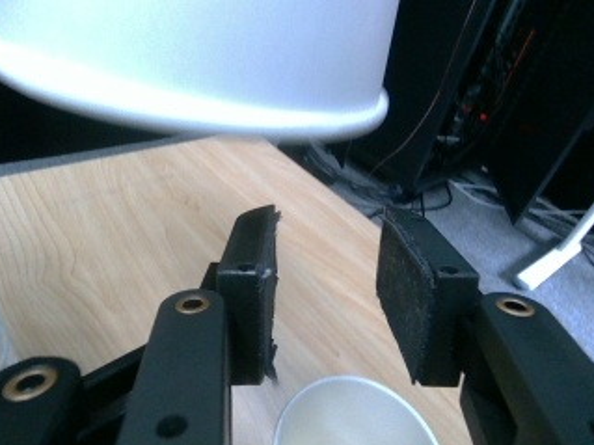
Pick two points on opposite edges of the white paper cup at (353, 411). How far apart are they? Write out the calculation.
Real size ≈ 7.2 cm
Edge pixels: (283, 411), (414, 411)
Size in the image = 414 - 283 = 131 px
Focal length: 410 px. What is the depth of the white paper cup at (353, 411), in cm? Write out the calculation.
Depth = focal length × real size / size in the image = 410 × 7.2 / 131 = 22.5 cm
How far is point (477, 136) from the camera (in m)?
1.895
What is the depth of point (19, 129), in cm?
111.0
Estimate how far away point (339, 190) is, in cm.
172.5
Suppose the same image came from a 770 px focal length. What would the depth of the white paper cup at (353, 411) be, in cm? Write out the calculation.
Depth = focal length × real size / size in the image = 770 × 7.2 / 131 = 42.3 cm
